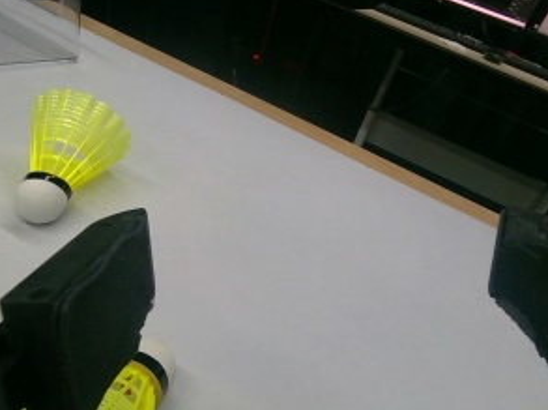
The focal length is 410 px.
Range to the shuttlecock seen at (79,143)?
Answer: 25.3 centimeters.
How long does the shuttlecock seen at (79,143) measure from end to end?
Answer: 7.3 centimeters.
